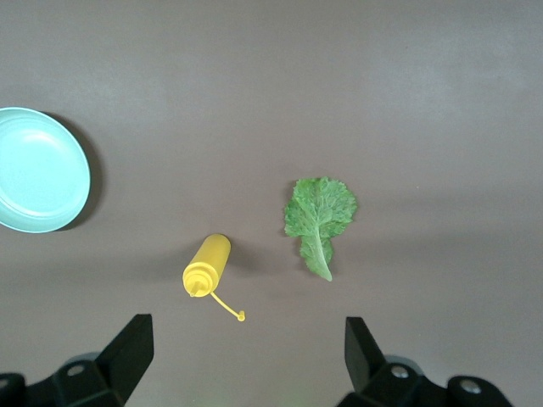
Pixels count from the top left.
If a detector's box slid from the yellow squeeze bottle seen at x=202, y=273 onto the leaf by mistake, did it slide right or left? right
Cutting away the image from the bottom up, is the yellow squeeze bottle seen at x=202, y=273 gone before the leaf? yes
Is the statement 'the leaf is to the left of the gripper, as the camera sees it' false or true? false
